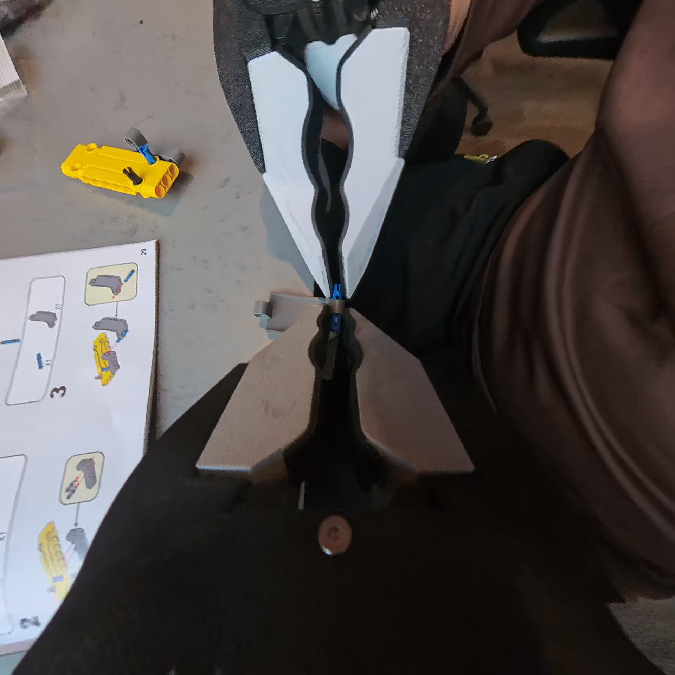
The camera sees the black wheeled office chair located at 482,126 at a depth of 102.0 cm.
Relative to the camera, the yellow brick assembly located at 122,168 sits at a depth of 16.7 cm.
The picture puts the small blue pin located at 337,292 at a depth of 14.2 cm.
